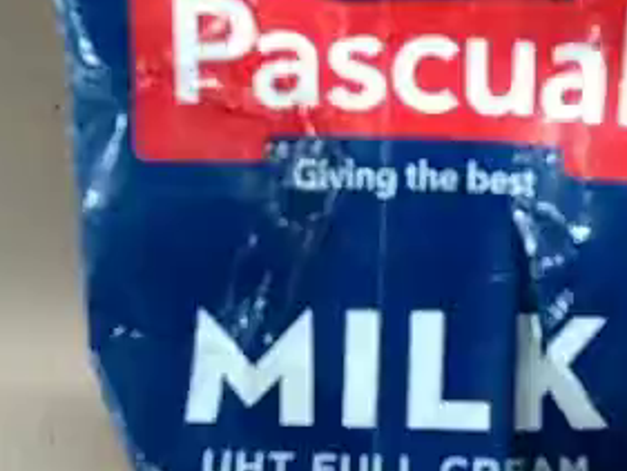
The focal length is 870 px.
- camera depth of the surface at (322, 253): 78 millimetres.
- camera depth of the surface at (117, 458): 530 millimetres.
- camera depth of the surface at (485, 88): 73 millimetres.
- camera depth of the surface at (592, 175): 73 millimetres.
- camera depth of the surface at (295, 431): 81 millimetres.
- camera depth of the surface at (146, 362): 83 millimetres.
